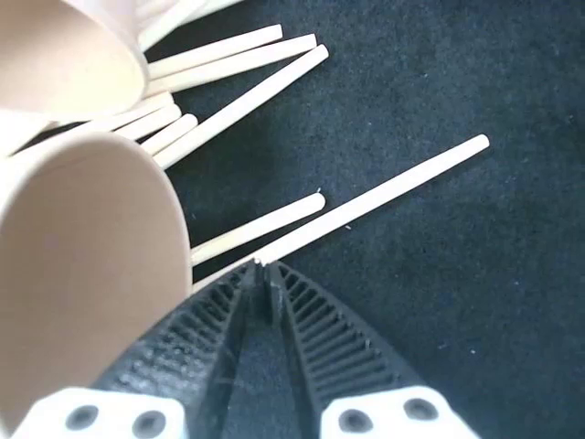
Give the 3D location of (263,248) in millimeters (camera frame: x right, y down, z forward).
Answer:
(-8, 11, 133)

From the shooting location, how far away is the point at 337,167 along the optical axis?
132 millimetres

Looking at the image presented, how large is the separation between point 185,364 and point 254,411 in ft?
0.17

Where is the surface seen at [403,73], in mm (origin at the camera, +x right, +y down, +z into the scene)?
(36, -44, 131)

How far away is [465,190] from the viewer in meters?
0.13

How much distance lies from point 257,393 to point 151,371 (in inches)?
2.03

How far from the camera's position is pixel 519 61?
0.418ft

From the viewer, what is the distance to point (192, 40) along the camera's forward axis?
0.457ft

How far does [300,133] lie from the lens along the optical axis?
133 mm

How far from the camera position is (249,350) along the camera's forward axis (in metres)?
0.13

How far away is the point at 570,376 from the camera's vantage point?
121mm

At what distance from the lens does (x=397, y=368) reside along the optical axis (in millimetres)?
88

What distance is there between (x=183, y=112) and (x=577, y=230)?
128 mm

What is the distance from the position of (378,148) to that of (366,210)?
0.065 feet

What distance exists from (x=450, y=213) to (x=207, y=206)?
0.08m

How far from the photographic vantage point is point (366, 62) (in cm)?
13.2

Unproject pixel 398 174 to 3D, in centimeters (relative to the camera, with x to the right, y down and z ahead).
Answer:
(3.5, -1.2, 13.0)

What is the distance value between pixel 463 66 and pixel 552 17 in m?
0.03
